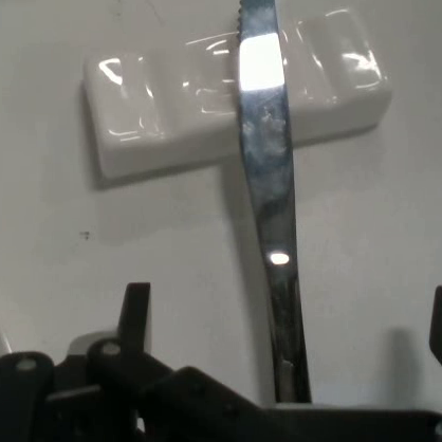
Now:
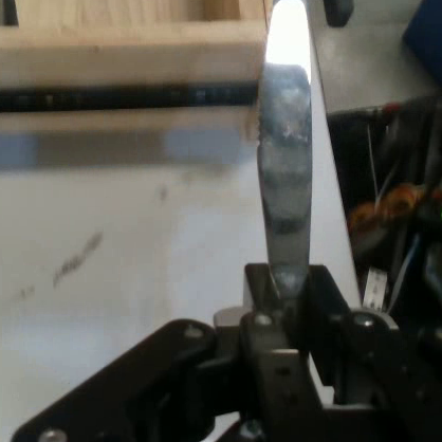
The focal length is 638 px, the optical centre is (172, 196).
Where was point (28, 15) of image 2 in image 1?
out of view
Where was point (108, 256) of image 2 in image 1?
out of view
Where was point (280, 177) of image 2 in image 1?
moved
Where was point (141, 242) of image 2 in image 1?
out of view
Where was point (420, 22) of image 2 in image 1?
out of view
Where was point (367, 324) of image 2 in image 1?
on the gripper
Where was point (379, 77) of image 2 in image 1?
out of view
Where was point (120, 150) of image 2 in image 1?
out of view
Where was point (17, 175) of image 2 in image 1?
out of view
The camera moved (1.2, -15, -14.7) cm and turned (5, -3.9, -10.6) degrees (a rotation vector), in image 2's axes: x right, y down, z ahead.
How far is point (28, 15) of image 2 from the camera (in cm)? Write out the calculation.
Same point in image 1: out of view, so can't triangulate
Depth by eye ≈ 47.7 cm
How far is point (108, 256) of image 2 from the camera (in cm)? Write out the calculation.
Same point in image 1: out of view, so can't triangulate
Depth by eye ≈ 43.9 cm
